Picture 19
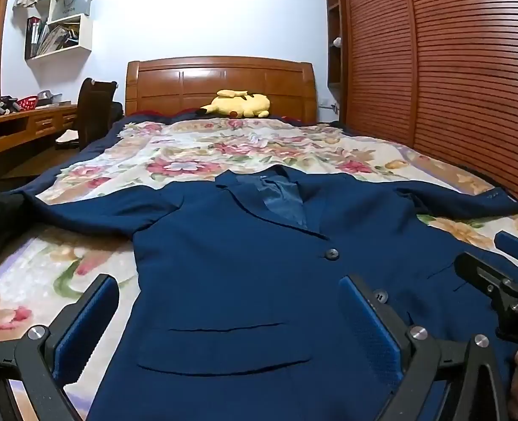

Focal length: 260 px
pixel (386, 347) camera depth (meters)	0.066
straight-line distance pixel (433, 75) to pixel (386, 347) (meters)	1.226
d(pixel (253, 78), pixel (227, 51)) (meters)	0.290
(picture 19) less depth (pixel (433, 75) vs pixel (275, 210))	pixel (275, 210)
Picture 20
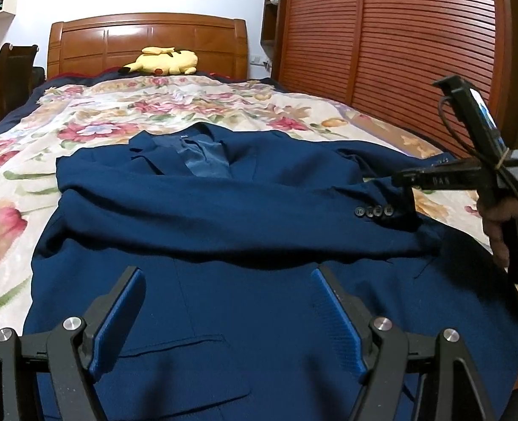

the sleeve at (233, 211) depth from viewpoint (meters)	0.240
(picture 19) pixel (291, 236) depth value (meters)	0.363
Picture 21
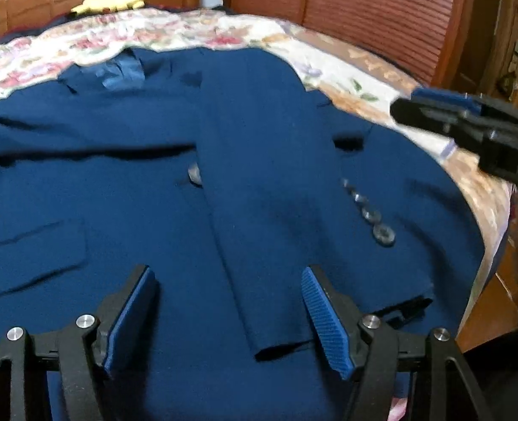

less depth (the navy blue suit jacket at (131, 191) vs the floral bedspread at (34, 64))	navy blue suit jacket
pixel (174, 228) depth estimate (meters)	0.153
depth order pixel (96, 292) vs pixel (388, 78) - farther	pixel (388, 78)
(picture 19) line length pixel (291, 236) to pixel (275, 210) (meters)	0.088
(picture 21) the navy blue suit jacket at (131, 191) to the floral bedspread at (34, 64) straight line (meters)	0.710
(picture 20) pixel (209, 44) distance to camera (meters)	1.504
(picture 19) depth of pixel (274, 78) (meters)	1.729
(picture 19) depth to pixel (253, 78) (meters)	1.698
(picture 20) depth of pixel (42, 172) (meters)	0.305
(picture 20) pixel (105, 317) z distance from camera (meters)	0.067
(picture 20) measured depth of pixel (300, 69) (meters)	1.339
